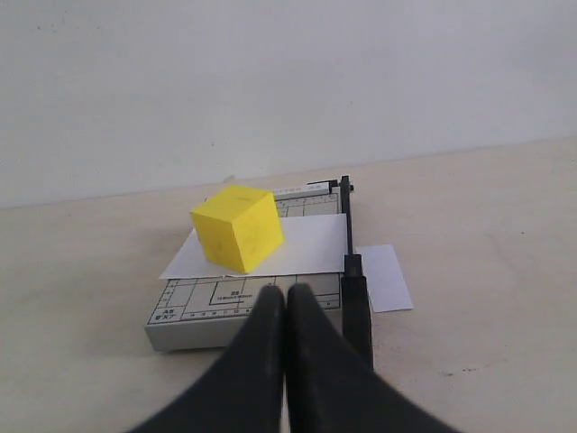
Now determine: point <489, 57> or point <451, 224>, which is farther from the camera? The farther one is point <489, 57>.
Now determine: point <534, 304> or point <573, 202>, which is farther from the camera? The farther one is point <573, 202>.
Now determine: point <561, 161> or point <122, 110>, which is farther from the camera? The farther one is point <122, 110>.
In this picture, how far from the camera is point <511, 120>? It's roughly 640mm from the lens.
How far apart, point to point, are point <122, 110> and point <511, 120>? I get 583mm.
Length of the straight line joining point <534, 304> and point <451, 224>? About 142mm.
